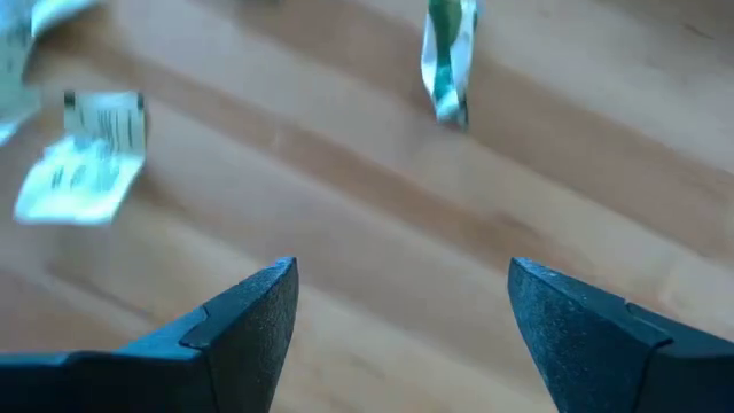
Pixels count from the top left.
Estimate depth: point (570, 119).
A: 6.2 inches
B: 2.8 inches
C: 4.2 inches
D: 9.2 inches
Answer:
A: 6.2 inches
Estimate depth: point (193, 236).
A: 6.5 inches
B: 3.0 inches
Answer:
A: 6.5 inches
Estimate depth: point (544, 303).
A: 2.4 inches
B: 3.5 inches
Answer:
B: 3.5 inches
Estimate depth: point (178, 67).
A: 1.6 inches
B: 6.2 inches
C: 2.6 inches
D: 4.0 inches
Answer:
B: 6.2 inches
